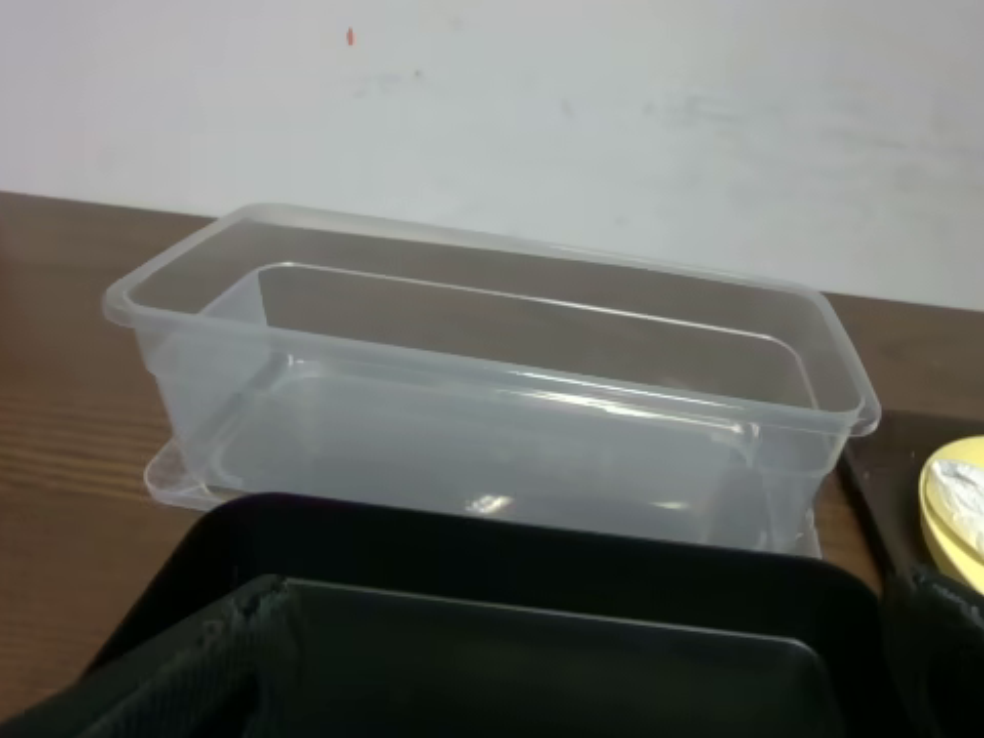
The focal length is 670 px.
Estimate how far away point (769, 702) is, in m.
0.260
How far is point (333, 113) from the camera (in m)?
0.547
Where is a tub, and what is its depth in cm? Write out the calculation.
Pixel: (501, 390)
Endpoints: (140, 349), (878, 406)
Apparent size = √((878 − 140)² + (406 − 349)²) = 740 px
Actual size ≈ 29.7 cm
Distance from the camera = focal length × actual size / apparent size = 670 × 29.7 / 740 = 26.9 cm
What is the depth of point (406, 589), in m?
0.281
